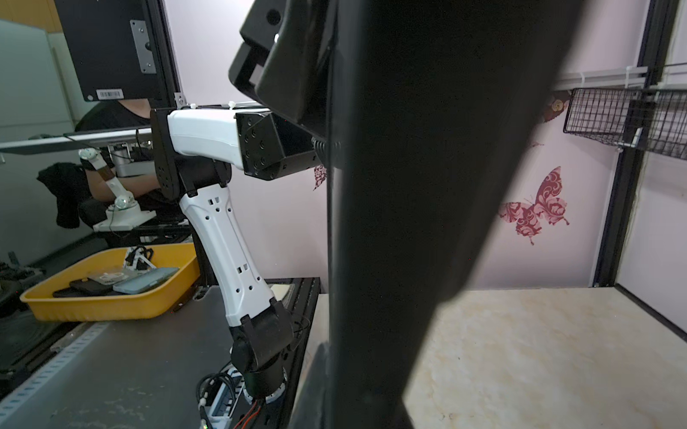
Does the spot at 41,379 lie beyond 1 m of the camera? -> nope
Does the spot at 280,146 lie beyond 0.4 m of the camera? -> nope
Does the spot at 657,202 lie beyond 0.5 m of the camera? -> yep
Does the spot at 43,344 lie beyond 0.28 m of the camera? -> yep
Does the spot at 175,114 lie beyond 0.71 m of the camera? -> nope
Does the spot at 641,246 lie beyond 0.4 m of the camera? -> yep
